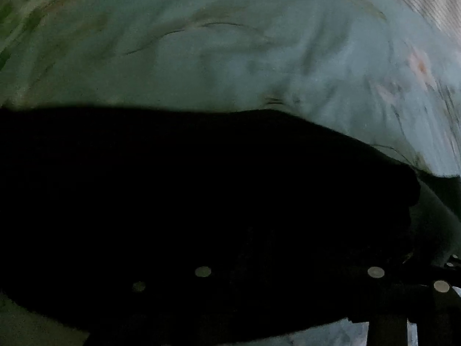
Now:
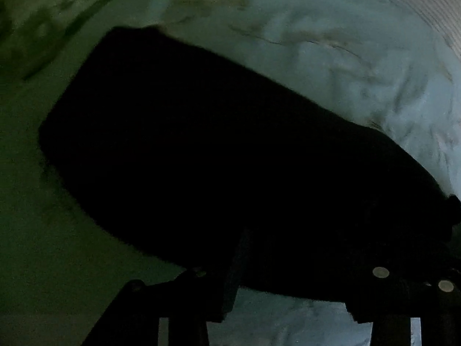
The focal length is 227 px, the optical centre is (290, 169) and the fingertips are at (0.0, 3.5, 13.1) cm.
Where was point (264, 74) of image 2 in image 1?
[108, 100]
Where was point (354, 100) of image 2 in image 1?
[237, 80]
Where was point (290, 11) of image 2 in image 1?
[152, 8]
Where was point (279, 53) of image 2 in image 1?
[134, 63]
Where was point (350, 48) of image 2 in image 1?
[230, 19]
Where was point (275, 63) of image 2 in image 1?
[129, 77]
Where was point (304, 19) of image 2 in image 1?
[169, 9]
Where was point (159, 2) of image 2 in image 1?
[26, 64]
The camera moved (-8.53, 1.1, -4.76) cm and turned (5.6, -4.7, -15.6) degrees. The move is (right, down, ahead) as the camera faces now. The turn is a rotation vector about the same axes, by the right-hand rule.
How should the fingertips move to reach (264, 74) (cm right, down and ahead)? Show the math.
Same point in image 1: (108, 100)
Lens distortion: too large to triangulate
Depth by eye ≈ 20.4 cm
Right of the camera ≈ -2.5 cm
Down from the camera ≈ -9.1 cm
From the fingertips = (right, down, depth) - fingertips = (-2.5, -9.1, 20.4) - (0.0, 3.5, 13.1) = (-2.5, -12.6, 7.3) cm
Would closing now pinch that exact spot? no
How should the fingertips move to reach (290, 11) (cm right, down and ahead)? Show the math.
Same point in image 1: (152, 8)
Lens distortion: too large to triangulate
Depth by eye ≈ 23.6 cm
Right of the camera ≈ -0.1 cm
Down from the camera ≈ -19.8 cm
From the fingertips = (right, down, depth) - fingertips = (-0.1, -19.8, 23.6) - (0.0, 3.5, 13.1) = (-0.1, -23.3, 10.5) cm
Would closing now pinch that exact spot? no
